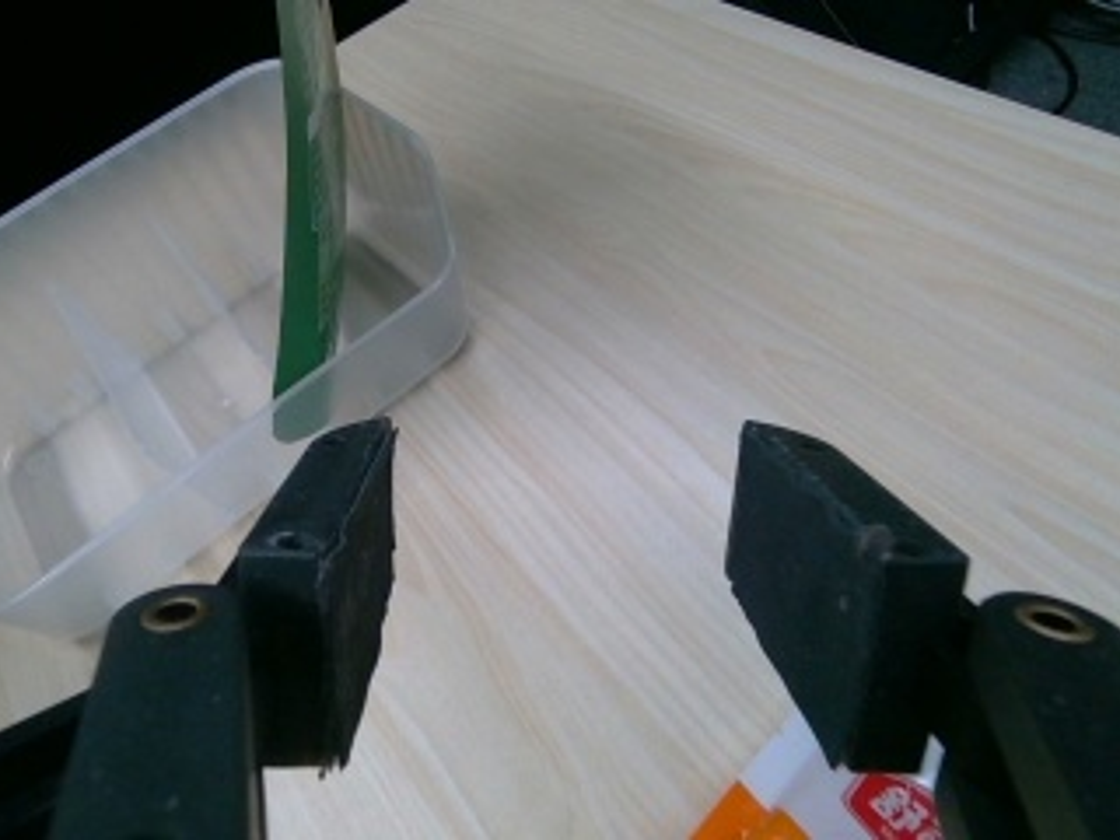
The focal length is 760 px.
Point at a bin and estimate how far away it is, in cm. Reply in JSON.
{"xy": [96, 400], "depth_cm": 37.7}
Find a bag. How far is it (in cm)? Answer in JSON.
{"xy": [313, 211], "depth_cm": 24.6}
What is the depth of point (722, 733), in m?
0.227
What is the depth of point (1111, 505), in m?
0.235
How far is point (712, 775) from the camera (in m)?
0.222
